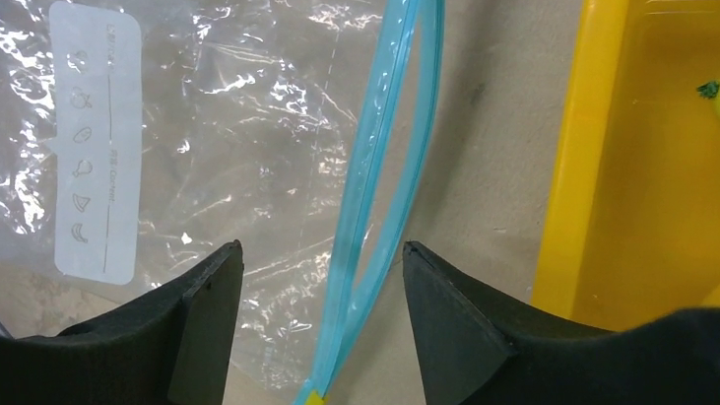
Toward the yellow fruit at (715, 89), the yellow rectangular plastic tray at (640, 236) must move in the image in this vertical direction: up.
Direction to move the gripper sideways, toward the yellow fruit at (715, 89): right.
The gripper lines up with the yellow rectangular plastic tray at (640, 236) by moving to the right.
